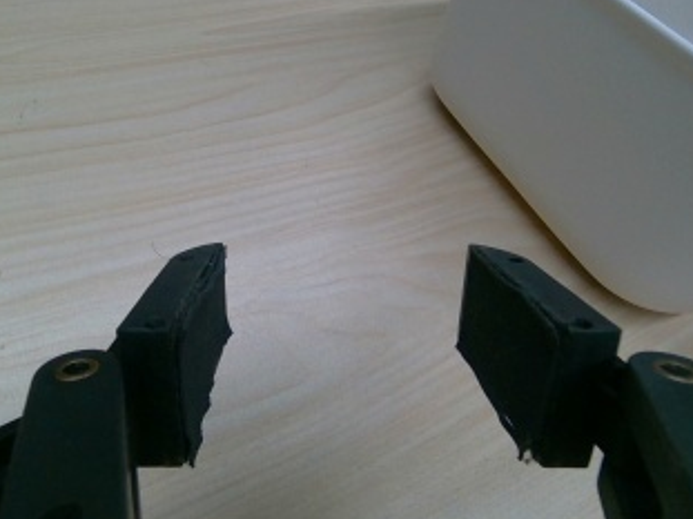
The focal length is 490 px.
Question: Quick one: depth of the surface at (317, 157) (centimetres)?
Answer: Roughly 21.1 centimetres.

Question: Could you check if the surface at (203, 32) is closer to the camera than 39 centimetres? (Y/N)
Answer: Y.

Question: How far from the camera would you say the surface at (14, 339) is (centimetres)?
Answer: I'd estimate 13.9 centimetres.

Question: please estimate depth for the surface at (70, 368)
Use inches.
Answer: Somewhere near 2.6 inches.

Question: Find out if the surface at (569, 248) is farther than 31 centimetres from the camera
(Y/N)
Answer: N.

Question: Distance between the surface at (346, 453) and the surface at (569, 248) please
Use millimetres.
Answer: Straight line: 120 millimetres.

